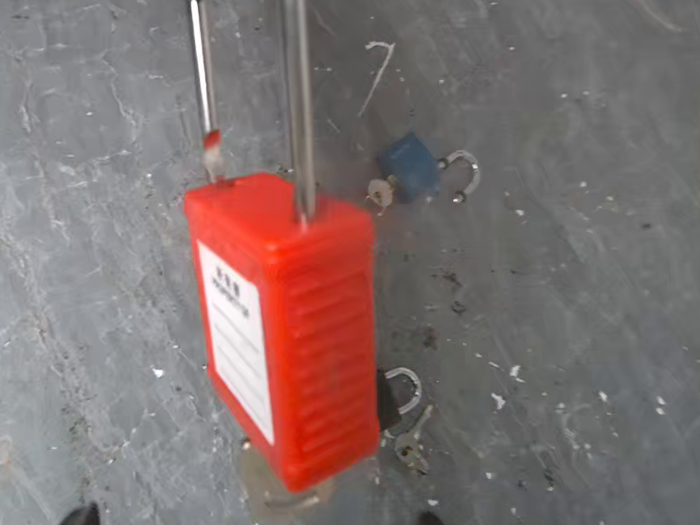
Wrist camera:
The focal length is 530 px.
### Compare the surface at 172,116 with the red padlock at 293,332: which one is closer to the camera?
Closer: the red padlock at 293,332

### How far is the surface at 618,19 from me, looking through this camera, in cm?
Close to 52.4 cm.

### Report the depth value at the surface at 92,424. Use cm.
Close to 28.3 cm.

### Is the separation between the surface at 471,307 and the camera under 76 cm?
yes

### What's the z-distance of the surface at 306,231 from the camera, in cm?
Somewhere near 8.0 cm.

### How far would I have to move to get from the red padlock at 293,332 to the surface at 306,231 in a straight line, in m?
0.015 m

